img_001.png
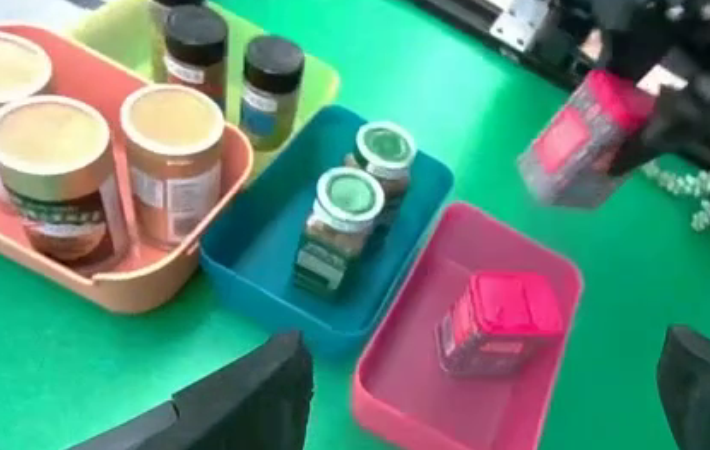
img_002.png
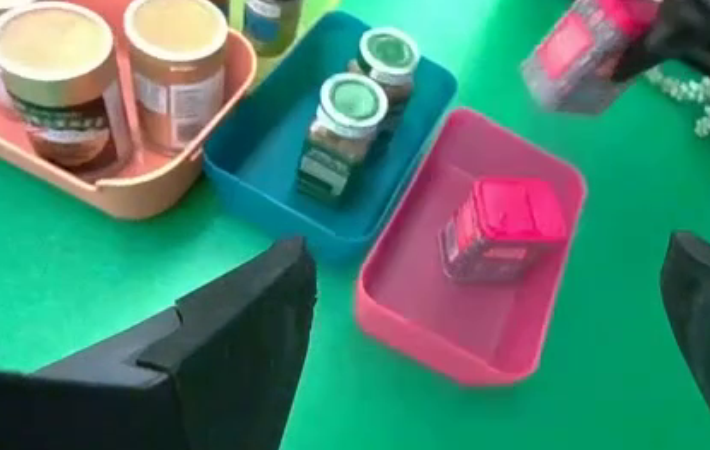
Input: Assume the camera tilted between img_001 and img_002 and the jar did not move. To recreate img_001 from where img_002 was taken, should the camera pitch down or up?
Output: up
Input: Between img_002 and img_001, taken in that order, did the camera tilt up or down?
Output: up
